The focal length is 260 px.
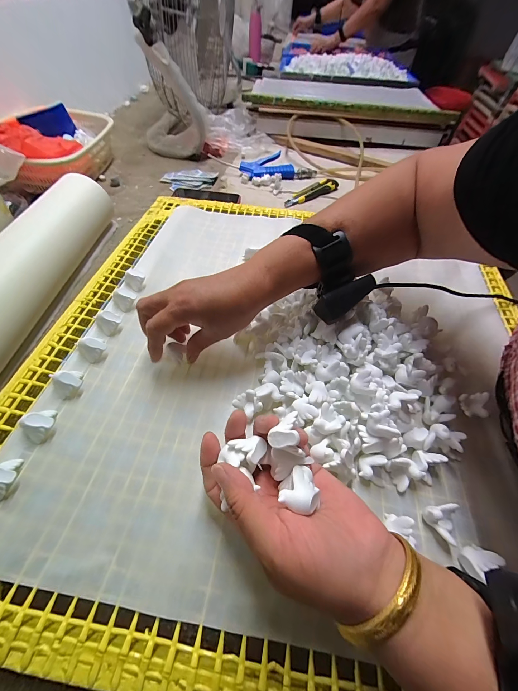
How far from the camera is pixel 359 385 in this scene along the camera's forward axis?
0.265 meters

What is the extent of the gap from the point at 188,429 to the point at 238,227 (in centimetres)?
37.0

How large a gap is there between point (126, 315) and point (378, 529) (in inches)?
13.92

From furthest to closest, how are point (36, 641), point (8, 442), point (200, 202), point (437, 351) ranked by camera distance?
point (200, 202) → point (437, 351) → point (8, 442) → point (36, 641)

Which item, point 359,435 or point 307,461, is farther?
point 359,435

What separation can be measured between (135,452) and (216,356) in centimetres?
13.7

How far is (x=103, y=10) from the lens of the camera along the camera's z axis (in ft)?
2.720

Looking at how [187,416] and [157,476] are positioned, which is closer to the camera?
[157,476]

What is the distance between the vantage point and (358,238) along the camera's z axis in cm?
26.7

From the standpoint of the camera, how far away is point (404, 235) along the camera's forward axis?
281 millimetres

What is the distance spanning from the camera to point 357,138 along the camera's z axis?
831 millimetres

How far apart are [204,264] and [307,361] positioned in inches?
9.52

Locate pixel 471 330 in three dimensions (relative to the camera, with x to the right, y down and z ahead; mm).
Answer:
(296, -21, 360)

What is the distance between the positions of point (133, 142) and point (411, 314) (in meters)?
0.936

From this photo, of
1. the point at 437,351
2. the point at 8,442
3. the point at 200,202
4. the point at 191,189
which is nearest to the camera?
the point at 8,442

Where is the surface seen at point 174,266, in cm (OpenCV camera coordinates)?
(-13.3, -12.5, 40.8)

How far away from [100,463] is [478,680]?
0.950 ft

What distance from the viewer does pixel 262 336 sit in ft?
1.085

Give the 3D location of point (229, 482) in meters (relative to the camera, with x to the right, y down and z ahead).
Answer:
(-0.020, 0.090, 0.171)

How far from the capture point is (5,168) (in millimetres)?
413

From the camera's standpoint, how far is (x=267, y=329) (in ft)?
1.116

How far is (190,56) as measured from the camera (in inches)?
32.76

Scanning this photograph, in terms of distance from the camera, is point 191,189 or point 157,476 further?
point 191,189
